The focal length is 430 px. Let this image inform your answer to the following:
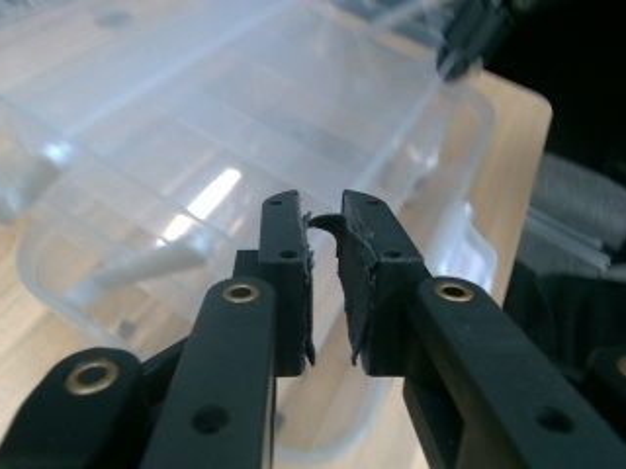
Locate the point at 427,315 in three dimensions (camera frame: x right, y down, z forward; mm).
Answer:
(18, 13, 68)

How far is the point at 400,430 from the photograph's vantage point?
0.28 meters

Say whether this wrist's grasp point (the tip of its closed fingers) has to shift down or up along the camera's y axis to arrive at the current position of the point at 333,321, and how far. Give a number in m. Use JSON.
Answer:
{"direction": "down", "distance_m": 0.057}

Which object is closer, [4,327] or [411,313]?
[411,313]

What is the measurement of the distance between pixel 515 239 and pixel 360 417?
23.3 cm

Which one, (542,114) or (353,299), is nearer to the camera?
(353,299)

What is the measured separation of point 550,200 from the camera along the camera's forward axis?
150.0 cm

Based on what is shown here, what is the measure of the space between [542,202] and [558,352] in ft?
4.29

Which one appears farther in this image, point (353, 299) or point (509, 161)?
point (509, 161)

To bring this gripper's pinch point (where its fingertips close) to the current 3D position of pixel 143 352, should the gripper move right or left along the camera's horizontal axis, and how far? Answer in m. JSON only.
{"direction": "left", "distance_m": 0.116}

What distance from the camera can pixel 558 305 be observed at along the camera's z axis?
1.249 feet

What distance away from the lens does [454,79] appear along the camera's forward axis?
9.06 inches

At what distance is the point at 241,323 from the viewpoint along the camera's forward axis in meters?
0.07

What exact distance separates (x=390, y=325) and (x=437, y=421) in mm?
20

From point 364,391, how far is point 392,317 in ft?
0.76

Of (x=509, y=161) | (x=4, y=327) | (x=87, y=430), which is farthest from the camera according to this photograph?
(x=509, y=161)

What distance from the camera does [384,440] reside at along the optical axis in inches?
10.91

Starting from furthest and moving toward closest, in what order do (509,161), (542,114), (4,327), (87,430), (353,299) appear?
(542,114), (509,161), (4,327), (353,299), (87,430)

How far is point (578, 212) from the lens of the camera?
4.888ft

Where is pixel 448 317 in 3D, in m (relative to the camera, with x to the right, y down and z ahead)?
(0.021, 0.013, 0.067)

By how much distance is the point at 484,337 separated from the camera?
62mm

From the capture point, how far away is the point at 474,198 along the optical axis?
43.2cm

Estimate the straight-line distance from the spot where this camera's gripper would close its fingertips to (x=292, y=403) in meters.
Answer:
0.20

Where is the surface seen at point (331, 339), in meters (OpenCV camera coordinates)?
(0.013, 0.076, 0.311)

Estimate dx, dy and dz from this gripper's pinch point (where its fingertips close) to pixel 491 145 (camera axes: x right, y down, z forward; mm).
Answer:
(198, -108, 376)

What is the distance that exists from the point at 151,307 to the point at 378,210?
23.9 cm

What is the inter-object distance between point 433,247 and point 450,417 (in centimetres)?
20.0
